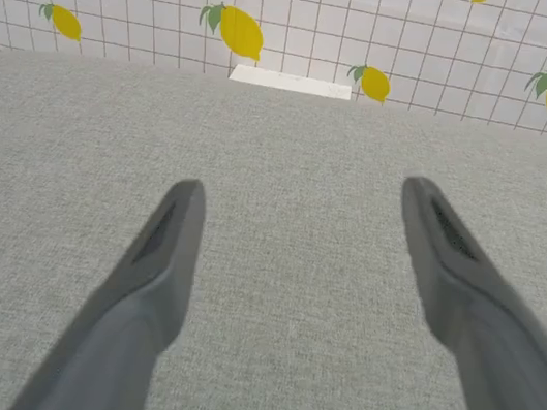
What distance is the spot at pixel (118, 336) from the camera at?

Around 3.1 inches

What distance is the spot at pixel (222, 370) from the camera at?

Around 8.1 inches

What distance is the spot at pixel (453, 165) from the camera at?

Around 13.3 inches

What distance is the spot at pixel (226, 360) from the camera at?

Around 8.2 inches

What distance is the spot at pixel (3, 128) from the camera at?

Around 12.7 inches

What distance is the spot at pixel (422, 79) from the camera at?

Around 34.6 inches

